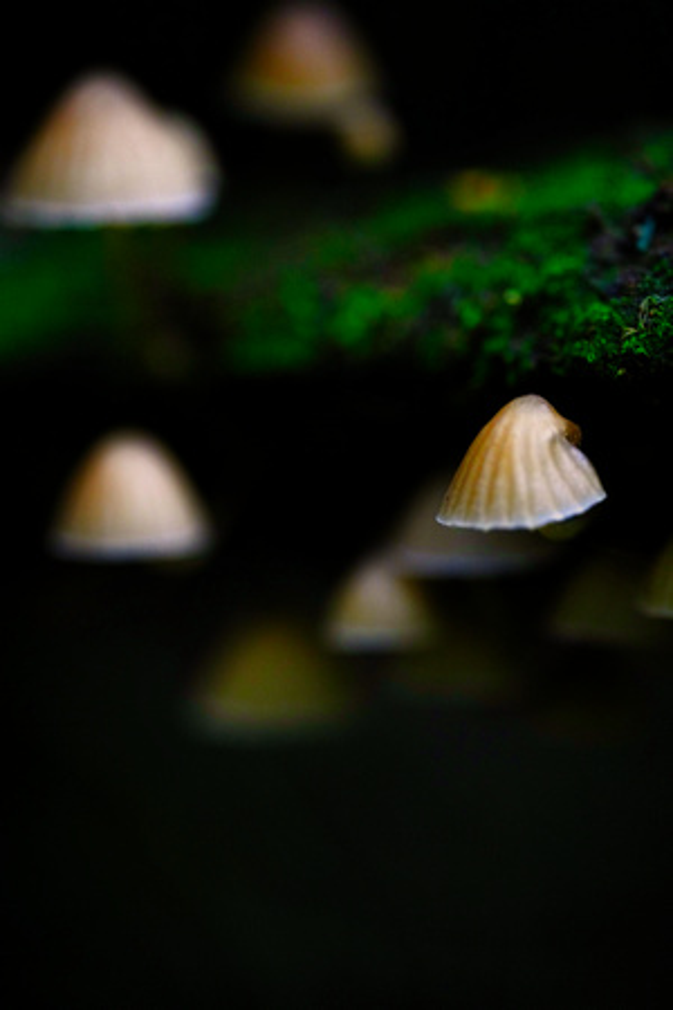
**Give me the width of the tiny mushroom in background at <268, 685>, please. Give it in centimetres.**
1.2 centimetres

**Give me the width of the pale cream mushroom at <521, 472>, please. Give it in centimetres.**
1.1 centimetres

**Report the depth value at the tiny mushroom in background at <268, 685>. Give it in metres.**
0.160 metres

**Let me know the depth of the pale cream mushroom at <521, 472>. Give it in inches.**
4.5 inches

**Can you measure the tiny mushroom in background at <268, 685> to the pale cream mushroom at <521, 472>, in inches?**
2.1 inches

